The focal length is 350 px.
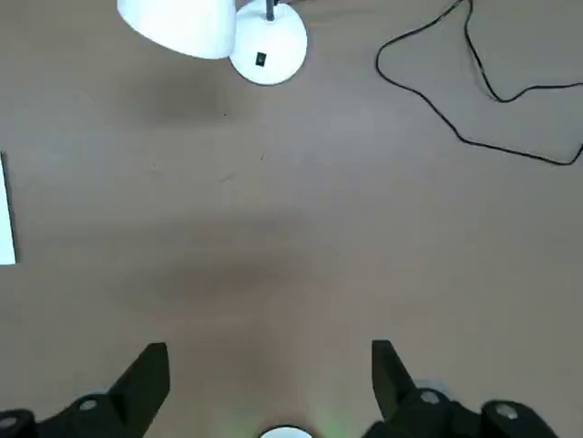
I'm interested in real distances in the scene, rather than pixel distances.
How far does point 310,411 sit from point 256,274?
317 millimetres

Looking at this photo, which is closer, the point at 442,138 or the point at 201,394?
the point at 442,138

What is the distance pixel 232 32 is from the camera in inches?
14.26

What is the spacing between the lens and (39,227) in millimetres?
672

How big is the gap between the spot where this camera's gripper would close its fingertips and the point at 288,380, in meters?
0.629

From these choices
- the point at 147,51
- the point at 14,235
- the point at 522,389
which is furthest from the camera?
the point at 522,389

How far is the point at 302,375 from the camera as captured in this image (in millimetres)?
720

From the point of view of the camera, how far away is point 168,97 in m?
0.638

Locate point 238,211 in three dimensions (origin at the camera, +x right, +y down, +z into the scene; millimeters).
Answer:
(-103, -18, 669)

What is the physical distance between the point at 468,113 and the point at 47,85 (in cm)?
76.8

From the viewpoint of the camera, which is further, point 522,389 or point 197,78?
point 522,389

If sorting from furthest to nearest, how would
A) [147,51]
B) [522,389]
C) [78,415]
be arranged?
1. [522,389]
2. [147,51]
3. [78,415]

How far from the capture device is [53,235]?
67.5 centimetres

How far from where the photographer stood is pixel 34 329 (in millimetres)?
707

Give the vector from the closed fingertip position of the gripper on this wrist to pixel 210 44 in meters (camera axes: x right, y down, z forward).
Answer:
(-0.070, -0.223, 0.179)

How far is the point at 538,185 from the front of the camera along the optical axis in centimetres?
66.0

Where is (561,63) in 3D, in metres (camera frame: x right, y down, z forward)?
(0.481, -0.281, 0.627)

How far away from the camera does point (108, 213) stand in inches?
26.34

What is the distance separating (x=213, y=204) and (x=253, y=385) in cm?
37.9

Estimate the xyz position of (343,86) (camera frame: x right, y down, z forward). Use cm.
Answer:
(9.2, -24.2, 63.5)

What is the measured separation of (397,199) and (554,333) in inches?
16.74

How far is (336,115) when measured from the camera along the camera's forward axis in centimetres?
64.2

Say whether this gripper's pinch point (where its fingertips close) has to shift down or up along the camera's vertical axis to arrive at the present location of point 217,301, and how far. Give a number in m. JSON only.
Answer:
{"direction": "down", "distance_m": 0.105}

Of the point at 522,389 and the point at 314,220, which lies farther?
the point at 522,389

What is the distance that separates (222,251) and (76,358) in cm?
37.9

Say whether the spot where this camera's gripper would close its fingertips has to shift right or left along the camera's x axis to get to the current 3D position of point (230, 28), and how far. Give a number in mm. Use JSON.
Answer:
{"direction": "left", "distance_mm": 54}

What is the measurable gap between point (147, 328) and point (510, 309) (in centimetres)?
72.7
